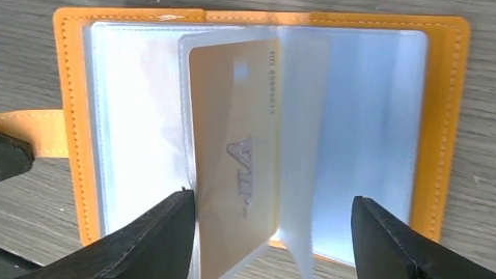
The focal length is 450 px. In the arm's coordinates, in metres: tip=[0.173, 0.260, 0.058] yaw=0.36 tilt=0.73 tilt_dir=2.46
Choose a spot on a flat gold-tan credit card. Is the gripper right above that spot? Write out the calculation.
Flat gold-tan credit card: at (235, 139)
Where the gripper would land: (308, 176)
Gap right in the picture ~ -0.017 m
Gap up in the picture ~ 0.020 m
Picture right, in the arm's axes = (cos(yaw), sin(yaw)) = (cos(0.36), sin(0.36)) = (0.936, 0.352)
Picture up, in the arm's axes = (-sin(yaw), cos(yaw)) = (-0.352, 0.936)
Move = gap right * picture right + gap up * picture up = -0.017 * (0.936, 0.352) + 0.020 * (-0.352, 0.936) = (-0.023, 0.013) m
Goal = tip + move = (0.173, 0.260) + (-0.023, 0.013) = (0.150, 0.273) m
Distance to move = sqrt((-0.023)**2 + 0.013**2) = 0.026 m
Lined up (within 0.02 m)? 0.026 >= 0.02, so no
